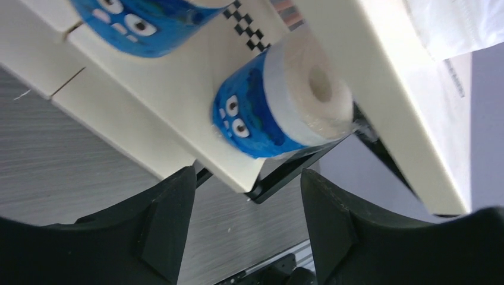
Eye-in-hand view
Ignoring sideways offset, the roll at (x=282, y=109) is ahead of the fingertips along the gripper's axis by 8.0 centimetres.
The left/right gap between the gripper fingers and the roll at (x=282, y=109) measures 2.9 centimetres right.
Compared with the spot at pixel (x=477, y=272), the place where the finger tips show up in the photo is higher.
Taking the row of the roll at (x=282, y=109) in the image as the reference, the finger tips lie below it.
